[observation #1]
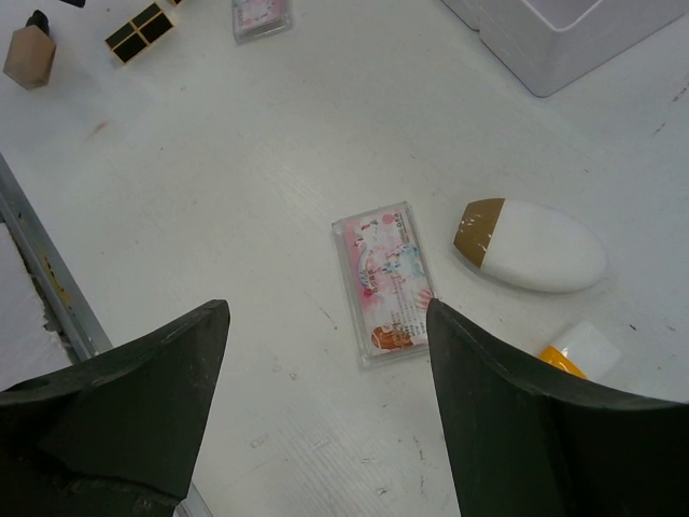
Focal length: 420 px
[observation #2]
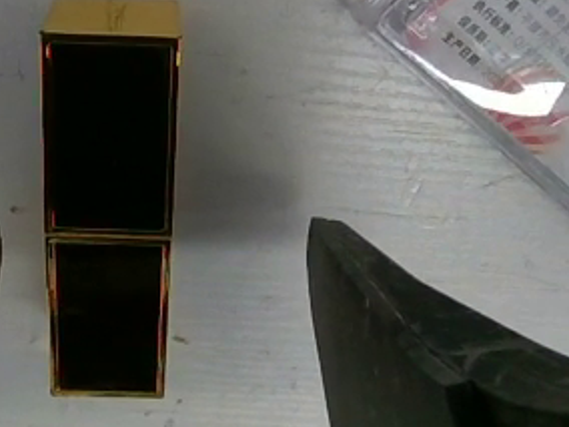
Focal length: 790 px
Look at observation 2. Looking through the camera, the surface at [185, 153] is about 15.6 cm away.
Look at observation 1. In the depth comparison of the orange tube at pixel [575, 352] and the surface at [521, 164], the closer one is the orange tube at pixel [575, 352].
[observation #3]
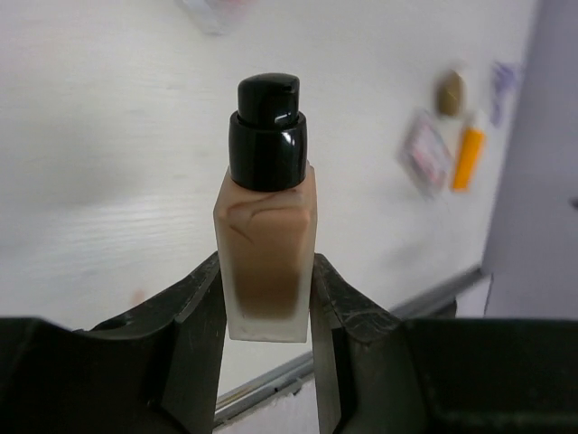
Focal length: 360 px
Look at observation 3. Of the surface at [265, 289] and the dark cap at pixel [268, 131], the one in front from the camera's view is the dark cap at pixel [268, 131].
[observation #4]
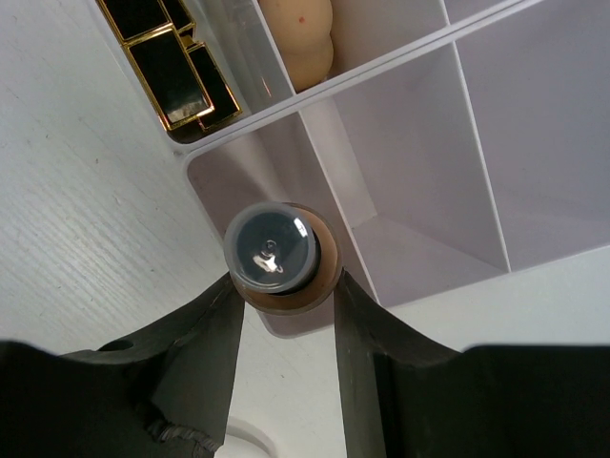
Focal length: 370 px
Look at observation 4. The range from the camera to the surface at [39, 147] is 19.0 cm.
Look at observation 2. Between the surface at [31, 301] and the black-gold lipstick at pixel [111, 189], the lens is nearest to the black-gold lipstick at pixel [111, 189].
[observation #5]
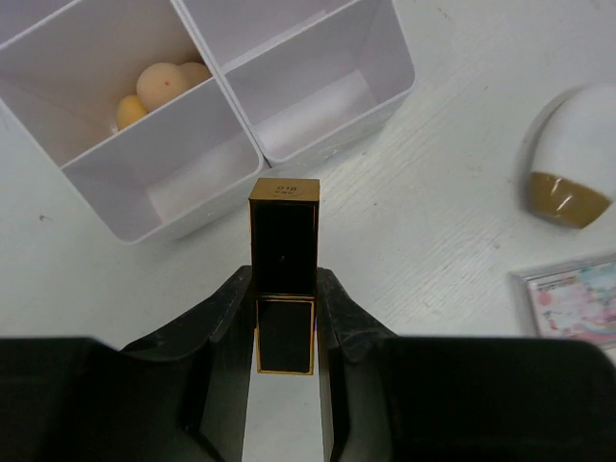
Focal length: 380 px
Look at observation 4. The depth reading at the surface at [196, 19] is 19.5 cm.
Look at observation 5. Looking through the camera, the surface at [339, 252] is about 27.5 cm away.
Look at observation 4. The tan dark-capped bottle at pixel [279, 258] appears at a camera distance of 10.2 cm.
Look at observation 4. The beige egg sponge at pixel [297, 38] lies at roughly 15.7 cm from the camera.
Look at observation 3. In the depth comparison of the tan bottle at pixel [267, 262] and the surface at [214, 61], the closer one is the tan bottle at pixel [267, 262].
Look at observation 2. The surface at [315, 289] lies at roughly 14.3 cm from the camera.
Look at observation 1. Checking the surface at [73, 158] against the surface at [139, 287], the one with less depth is the surface at [139, 287].
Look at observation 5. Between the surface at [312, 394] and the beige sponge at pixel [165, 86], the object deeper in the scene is the surface at [312, 394].
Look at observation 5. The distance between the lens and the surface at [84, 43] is 19.0 cm.
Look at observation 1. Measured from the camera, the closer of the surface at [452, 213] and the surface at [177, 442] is the surface at [177, 442].
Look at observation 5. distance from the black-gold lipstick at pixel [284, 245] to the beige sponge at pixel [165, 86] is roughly 14.5 cm
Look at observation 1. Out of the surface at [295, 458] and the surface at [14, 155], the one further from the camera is the surface at [14, 155].
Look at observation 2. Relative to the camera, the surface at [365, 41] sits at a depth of 15.0 cm.
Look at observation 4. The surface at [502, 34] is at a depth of 13.9 cm.
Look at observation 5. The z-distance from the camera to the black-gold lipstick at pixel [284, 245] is 12.9 cm.
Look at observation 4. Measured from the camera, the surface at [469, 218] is 15.7 cm away.
